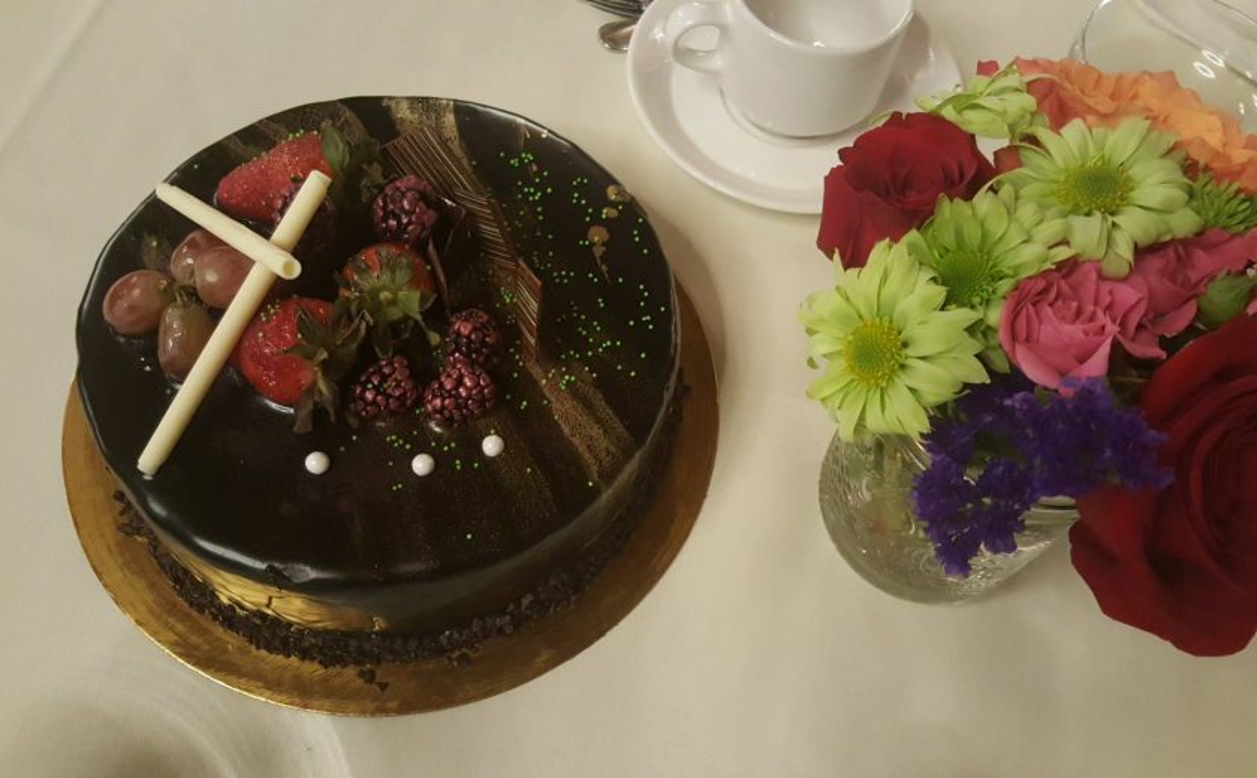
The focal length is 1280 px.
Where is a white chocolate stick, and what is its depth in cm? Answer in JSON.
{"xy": [232, 320], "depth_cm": 43.8}
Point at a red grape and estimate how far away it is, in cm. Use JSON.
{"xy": [181, 337], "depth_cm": 44.5}
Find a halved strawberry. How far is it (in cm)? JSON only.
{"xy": [300, 353], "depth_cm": 42.7}
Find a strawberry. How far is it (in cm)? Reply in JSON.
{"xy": [297, 165], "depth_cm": 47.5}
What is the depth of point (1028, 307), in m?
0.334
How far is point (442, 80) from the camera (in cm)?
59.7
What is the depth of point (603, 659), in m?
0.471
